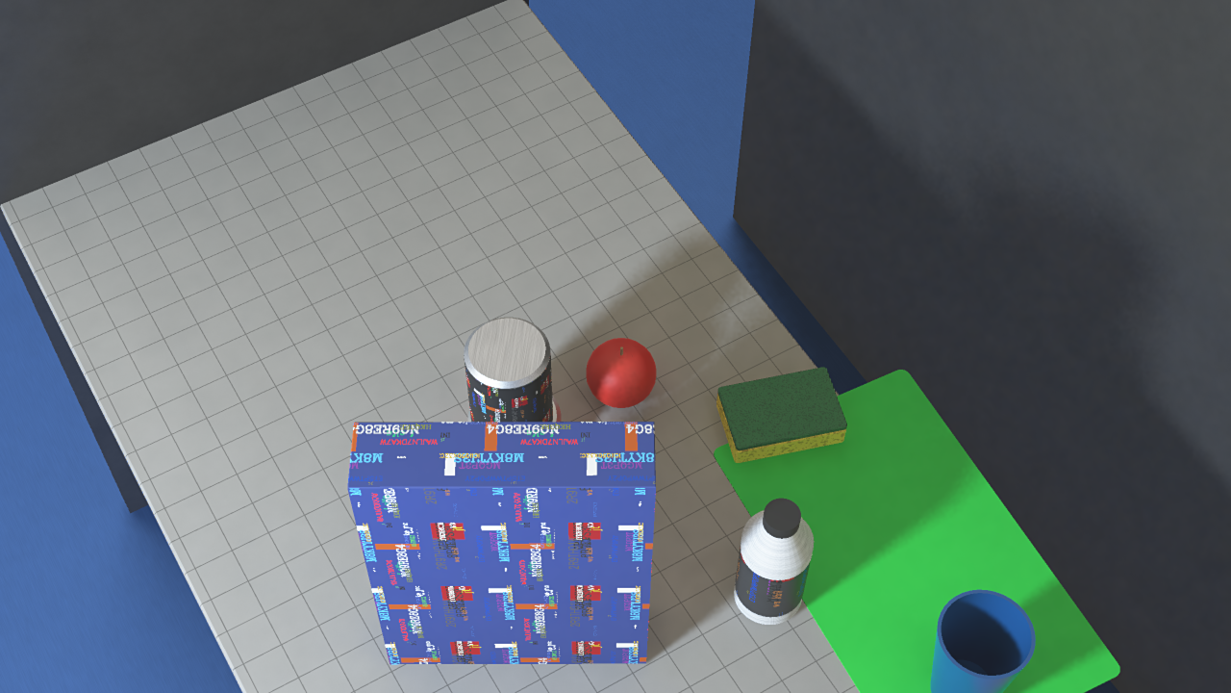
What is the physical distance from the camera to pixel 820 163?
2.19 metres

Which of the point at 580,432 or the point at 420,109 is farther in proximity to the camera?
the point at 420,109

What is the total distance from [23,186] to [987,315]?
1078mm

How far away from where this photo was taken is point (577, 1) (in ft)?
9.11

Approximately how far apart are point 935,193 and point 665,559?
27.11 inches

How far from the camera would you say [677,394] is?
1.59 m

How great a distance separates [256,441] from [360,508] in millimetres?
376

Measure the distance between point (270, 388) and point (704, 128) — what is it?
119.1 cm

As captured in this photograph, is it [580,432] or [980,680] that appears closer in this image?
[580,432]

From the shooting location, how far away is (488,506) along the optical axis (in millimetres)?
1209

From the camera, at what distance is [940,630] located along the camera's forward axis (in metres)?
1.33

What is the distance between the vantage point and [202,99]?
1.75 m

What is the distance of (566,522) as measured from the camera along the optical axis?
1229 millimetres

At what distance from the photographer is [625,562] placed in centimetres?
128.1

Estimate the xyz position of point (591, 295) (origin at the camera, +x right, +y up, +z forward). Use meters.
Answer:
(-0.023, 0.049, 1.653)

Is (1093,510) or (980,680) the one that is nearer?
(980,680)

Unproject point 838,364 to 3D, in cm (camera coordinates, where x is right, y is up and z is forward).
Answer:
(31.2, -2.5, 236.8)
